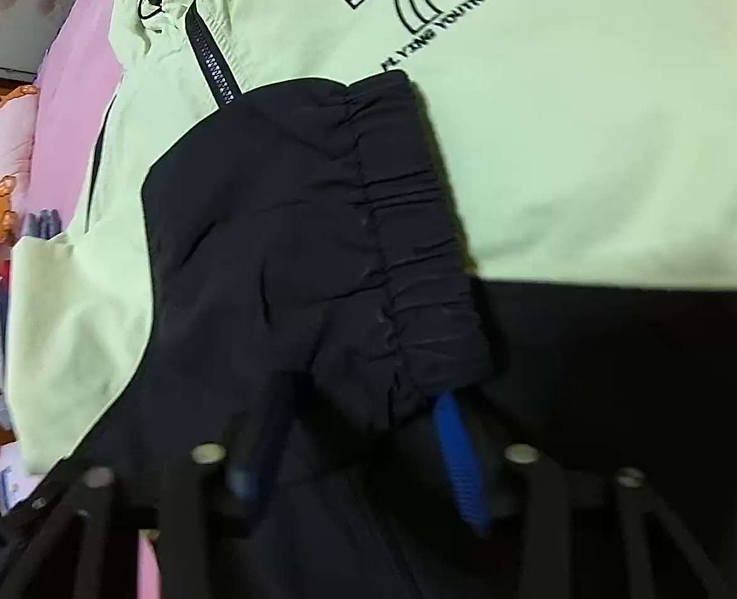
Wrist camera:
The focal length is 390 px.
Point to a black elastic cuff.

(406, 257)

